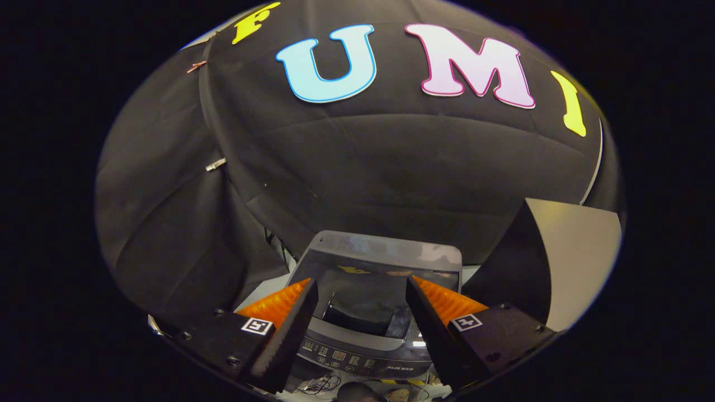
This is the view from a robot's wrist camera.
### Point (254, 276) from point (451, 199), distance, in mm?
1414 millimetres

### Which one is farther, camera-wise: point (243, 177) or point (451, 199)?
point (243, 177)

### Is point (238, 143) nearer the camera than point (298, 276) is? Yes or no?
no

